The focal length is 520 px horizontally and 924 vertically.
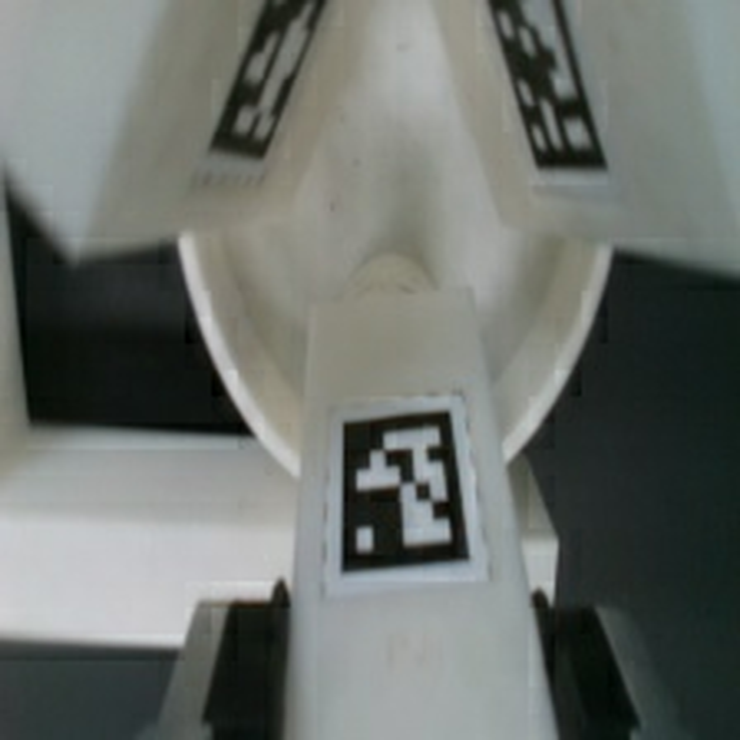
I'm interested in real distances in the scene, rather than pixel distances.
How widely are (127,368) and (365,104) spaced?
0.273 ft

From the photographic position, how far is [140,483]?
14.6 cm

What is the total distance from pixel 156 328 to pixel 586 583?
0.469 feet

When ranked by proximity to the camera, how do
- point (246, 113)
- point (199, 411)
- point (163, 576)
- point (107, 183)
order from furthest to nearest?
1. point (199, 411)
2. point (163, 576)
3. point (246, 113)
4. point (107, 183)

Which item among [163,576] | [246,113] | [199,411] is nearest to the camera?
[246,113]

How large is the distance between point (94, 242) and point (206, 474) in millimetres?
91

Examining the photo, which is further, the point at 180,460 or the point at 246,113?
the point at 180,460

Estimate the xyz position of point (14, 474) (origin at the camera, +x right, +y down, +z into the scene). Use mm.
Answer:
(-100, 17, 145)

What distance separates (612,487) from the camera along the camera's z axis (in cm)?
16.6

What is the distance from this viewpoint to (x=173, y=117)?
67 mm

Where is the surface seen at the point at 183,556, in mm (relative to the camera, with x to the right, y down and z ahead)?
(-49, 28, 133)

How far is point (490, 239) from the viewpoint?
14.6 centimetres

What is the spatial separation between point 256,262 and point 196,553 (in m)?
0.046

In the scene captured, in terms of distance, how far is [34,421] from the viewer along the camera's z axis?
0.158 m

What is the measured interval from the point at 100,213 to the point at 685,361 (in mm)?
158

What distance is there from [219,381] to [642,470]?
0.433 feet

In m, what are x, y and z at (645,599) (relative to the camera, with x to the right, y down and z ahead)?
(0.090, 0.044, 0.175)

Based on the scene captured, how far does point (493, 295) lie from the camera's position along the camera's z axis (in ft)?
0.491

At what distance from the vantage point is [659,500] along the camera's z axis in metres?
0.167

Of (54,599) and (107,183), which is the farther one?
(54,599)

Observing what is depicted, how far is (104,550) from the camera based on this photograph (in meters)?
0.133

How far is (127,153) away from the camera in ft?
0.202

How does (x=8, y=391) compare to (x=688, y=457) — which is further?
(x=688, y=457)
